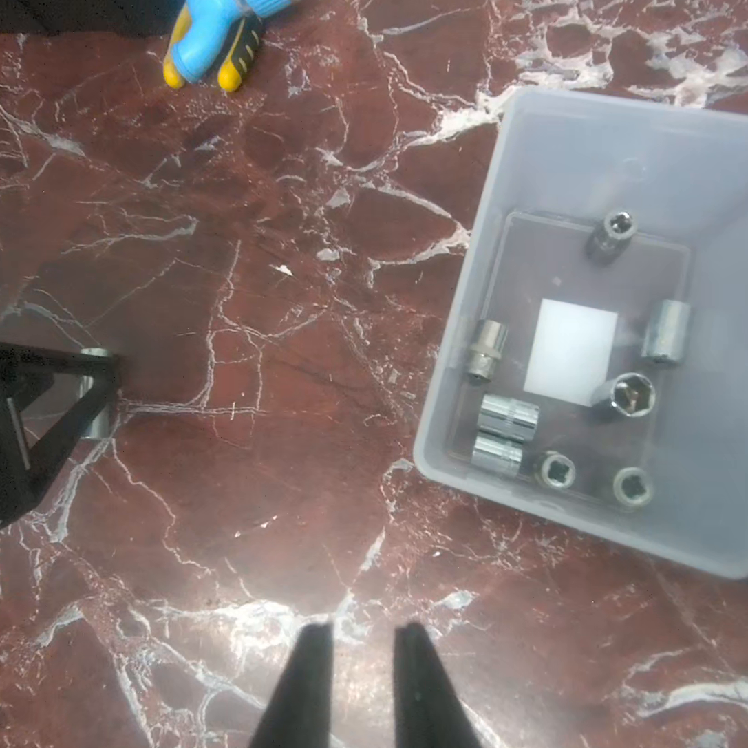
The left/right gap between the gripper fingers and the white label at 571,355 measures 102 millimetres to the right.
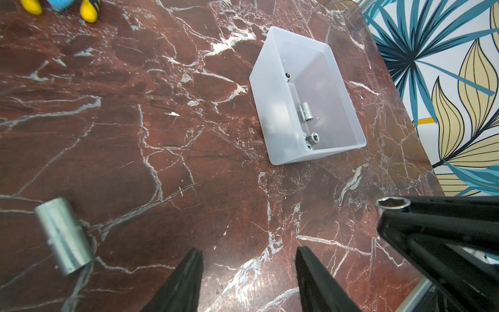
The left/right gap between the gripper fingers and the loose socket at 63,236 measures 125 millimetres to the left.
